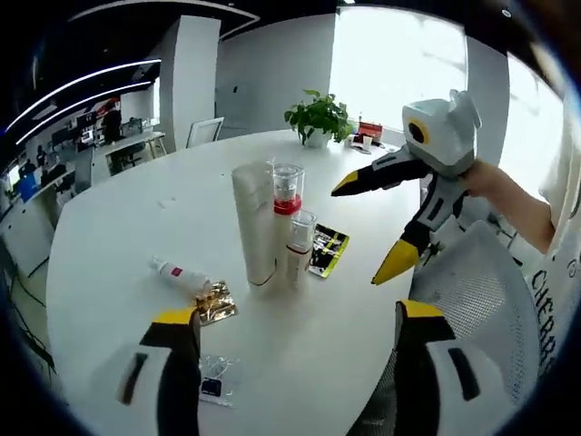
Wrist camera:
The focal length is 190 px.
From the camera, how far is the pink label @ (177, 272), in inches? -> 9.2 inches
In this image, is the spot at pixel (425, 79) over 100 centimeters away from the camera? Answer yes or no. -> Yes
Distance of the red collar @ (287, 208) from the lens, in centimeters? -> 22.0 centimeters
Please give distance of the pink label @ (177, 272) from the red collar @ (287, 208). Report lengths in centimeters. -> 18.7 centimeters
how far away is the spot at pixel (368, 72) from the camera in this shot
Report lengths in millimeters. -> 1748 millimeters
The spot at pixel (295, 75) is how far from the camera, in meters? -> 2.196 meters
